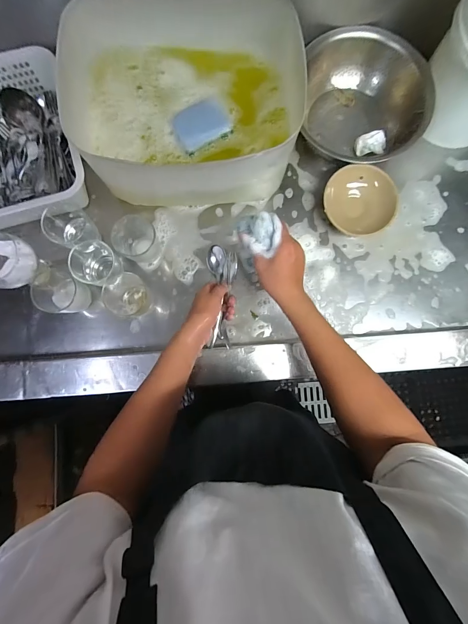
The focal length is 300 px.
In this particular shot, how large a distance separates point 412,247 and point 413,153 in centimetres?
26.8

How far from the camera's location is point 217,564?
215mm

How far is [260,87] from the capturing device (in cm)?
55.3

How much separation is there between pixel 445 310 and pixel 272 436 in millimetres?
493

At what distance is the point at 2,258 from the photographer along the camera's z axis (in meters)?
0.532

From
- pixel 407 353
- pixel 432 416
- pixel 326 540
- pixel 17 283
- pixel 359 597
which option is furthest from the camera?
pixel 432 416

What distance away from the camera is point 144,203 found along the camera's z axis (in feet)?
1.968

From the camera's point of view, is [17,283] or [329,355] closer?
[329,355]

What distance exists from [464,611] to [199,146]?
0.622 m

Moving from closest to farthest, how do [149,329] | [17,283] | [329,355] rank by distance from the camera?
[329,355], [17,283], [149,329]

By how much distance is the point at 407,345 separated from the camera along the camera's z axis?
57.9 cm

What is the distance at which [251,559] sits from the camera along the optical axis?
219mm

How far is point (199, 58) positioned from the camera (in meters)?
0.566

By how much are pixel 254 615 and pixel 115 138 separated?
641 mm

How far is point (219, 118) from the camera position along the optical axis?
53.6 cm

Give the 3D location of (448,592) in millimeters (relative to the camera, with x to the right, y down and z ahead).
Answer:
(131, 171, 182)

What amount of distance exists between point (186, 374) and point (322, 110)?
609mm

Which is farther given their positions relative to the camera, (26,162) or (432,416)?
(432,416)

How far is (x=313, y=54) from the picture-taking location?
1.929 feet

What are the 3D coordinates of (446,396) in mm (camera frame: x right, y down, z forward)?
(1068, 426, 1506)

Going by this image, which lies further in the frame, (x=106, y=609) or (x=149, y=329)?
(x=149, y=329)

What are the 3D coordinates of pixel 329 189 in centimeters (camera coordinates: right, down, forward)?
(18.7, -23.9, 58.3)

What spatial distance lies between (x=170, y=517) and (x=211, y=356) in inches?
13.30
